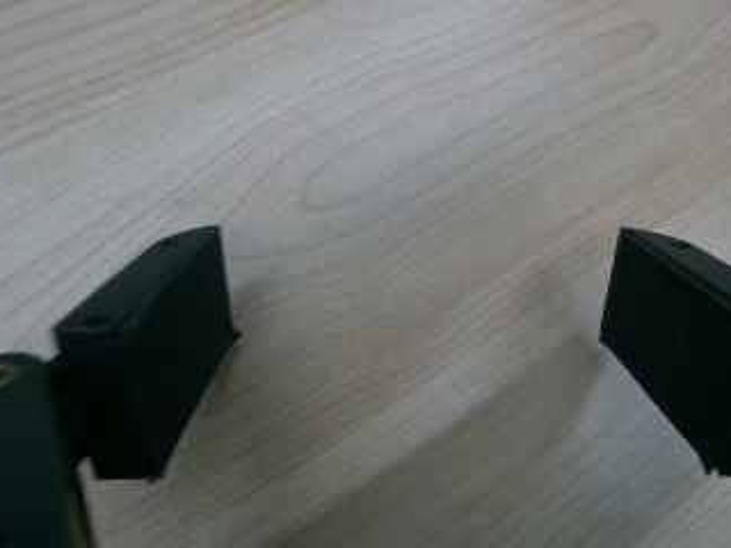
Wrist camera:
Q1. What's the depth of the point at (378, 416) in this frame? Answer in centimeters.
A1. 9.9 centimeters

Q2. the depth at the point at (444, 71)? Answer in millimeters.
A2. 123 millimeters

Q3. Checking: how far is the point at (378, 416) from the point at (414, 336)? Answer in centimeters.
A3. 1.8 centimeters

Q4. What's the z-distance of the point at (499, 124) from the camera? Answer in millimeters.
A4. 119 millimeters

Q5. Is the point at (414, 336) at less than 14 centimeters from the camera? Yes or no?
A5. yes

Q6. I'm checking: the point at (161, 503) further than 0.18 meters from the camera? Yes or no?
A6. no

